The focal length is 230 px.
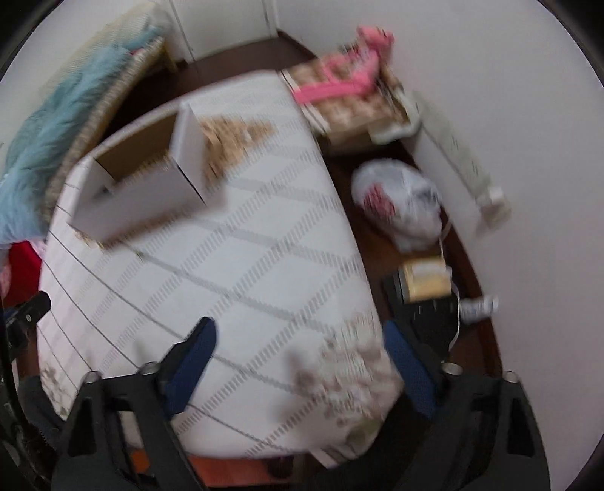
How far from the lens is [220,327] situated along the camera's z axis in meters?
0.193

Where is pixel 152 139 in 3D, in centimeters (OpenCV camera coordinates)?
(-20.5, -16.4, 24.6)

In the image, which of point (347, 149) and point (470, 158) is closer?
point (470, 158)

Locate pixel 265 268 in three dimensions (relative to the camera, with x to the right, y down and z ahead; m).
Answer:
(-0.031, 0.010, 0.208)

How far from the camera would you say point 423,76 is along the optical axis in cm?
43.0

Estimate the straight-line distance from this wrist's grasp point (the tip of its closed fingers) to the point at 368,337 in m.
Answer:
0.080

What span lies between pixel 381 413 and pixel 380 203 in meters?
0.476

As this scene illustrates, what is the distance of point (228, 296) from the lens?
20.2 centimetres

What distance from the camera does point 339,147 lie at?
654 mm

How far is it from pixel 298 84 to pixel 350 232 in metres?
0.746

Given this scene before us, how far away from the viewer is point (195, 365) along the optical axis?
0.079m

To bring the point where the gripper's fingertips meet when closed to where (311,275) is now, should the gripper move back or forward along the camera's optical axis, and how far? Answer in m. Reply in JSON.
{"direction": "forward", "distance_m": 0.073}

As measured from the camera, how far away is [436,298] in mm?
572

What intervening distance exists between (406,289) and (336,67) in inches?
31.96

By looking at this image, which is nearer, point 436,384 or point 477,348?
point 436,384

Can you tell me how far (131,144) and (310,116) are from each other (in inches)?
20.96

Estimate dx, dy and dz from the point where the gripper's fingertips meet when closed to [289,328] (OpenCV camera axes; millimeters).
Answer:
(-10, 22, 59)

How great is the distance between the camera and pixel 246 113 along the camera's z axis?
296mm

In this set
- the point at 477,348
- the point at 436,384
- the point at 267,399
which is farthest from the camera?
the point at 477,348

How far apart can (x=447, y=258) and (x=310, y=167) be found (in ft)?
1.939

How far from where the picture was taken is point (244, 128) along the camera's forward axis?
282 mm

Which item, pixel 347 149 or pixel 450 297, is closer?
pixel 450 297

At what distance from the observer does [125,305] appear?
0.207 meters

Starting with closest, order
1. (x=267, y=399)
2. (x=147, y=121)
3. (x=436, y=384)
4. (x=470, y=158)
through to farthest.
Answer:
1. (x=436, y=384)
2. (x=267, y=399)
3. (x=147, y=121)
4. (x=470, y=158)

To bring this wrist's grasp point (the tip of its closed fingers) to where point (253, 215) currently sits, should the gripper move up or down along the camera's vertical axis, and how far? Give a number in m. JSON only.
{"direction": "up", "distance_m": 0.079}

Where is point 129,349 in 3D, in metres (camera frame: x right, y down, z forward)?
(-0.186, 0.101, 0.189)

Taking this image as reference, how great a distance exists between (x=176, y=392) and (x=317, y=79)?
929mm
